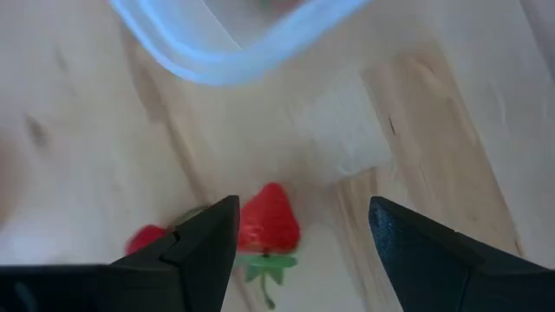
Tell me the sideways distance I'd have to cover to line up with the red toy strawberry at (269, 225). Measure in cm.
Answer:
1.5 cm left
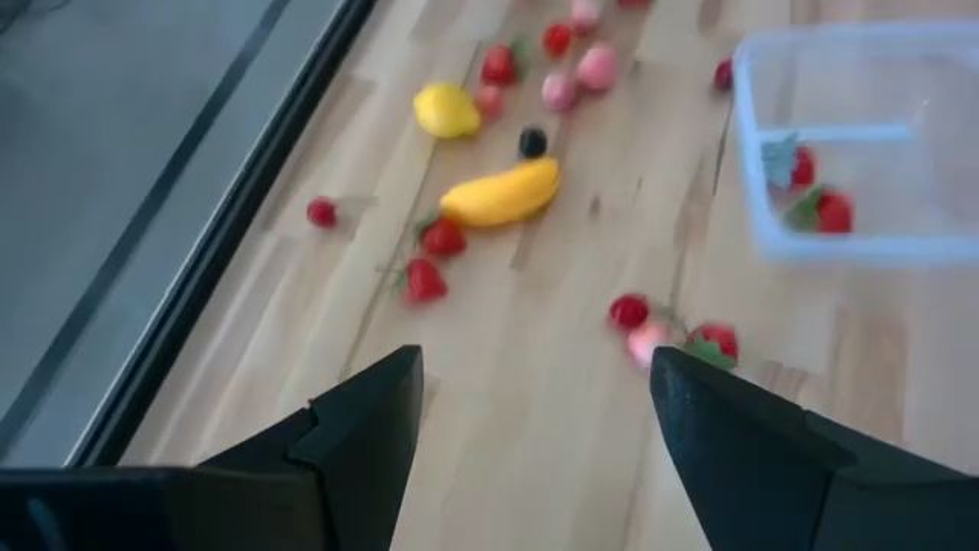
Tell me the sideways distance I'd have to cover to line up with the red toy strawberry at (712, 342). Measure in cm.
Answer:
12.6 cm right
